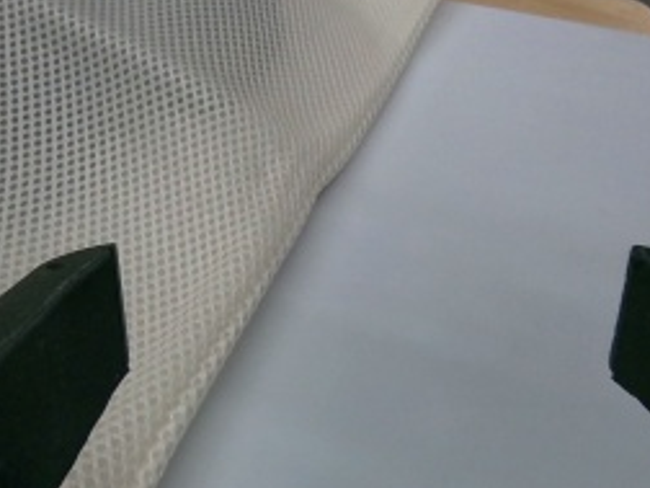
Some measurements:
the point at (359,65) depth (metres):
0.278
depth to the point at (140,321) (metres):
0.189
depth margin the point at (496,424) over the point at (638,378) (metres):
0.096
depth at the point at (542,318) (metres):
0.210
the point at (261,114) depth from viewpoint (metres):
0.227
